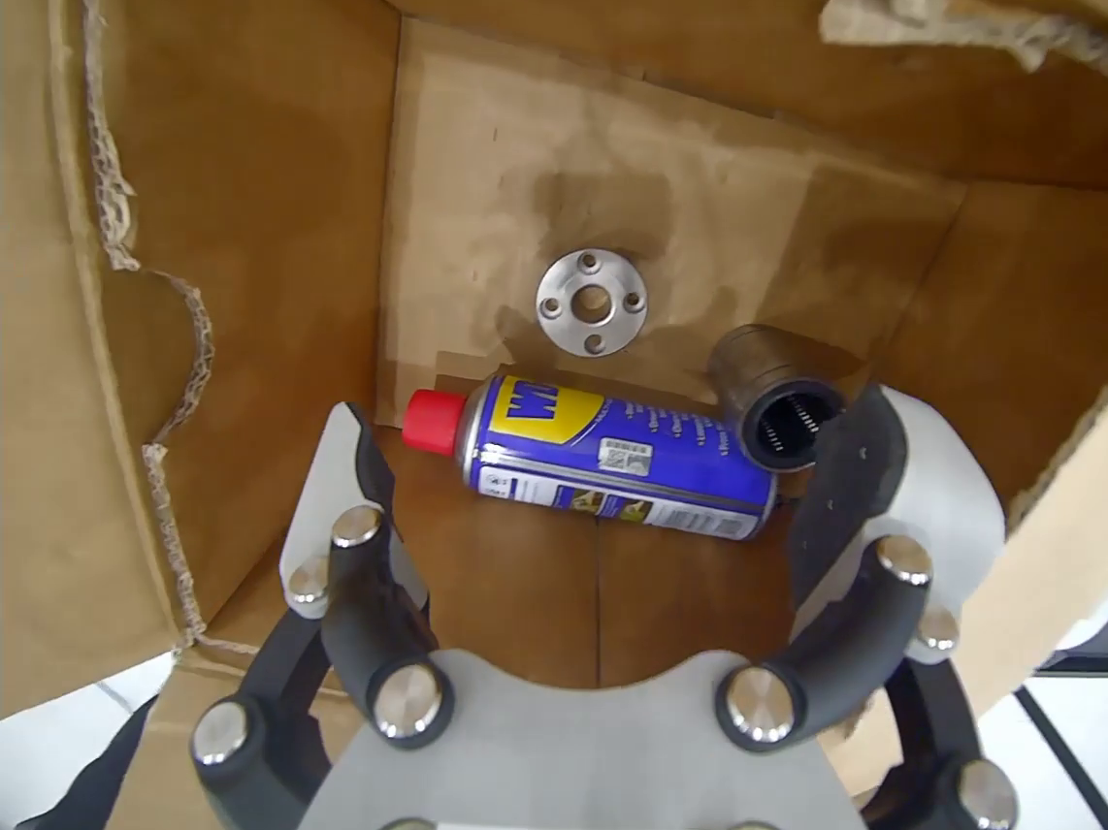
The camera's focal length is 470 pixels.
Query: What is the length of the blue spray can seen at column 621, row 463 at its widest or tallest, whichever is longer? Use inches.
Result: 7.6 in
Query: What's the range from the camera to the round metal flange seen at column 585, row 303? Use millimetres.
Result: 243 mm
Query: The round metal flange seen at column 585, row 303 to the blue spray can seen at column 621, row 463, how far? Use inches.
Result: 3.3 in
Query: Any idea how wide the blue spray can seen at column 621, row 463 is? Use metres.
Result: 0.060 m
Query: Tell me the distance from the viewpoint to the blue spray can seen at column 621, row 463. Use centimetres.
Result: 22.8 cm
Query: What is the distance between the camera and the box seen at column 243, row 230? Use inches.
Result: 5.4 in
